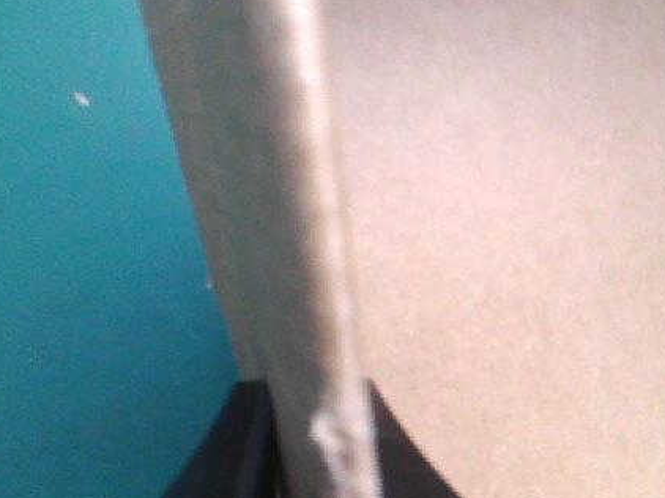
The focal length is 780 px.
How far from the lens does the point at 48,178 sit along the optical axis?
29.0 cm

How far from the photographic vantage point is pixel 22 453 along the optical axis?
29.7 cm

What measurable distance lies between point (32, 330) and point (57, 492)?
0.063 meters

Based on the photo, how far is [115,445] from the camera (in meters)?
0.297

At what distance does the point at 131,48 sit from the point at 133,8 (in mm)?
14

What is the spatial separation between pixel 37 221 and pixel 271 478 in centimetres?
22.5

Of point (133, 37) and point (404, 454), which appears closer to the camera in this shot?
point (404, 454)

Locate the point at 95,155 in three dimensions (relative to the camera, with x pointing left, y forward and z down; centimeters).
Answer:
(8.9, 28.9, -3.5)

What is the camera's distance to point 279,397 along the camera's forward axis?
101 millimetres

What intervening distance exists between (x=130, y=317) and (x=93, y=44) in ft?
0.338

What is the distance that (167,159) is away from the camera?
0.289m

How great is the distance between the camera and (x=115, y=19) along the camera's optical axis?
28.5 centimetres

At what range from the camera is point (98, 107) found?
0.287 m

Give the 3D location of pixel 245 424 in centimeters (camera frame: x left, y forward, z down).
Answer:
(1.1, 9.9, 2.2)

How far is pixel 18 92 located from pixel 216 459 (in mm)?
237

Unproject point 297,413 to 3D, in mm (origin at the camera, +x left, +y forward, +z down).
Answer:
(4, 93, 20)

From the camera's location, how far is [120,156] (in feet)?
0.947

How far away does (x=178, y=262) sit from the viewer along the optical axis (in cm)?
29.1

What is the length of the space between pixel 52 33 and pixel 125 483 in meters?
0.172

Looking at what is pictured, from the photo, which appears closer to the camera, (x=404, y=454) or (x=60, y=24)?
(x=404, y=454)

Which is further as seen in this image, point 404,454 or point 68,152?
point 68,152
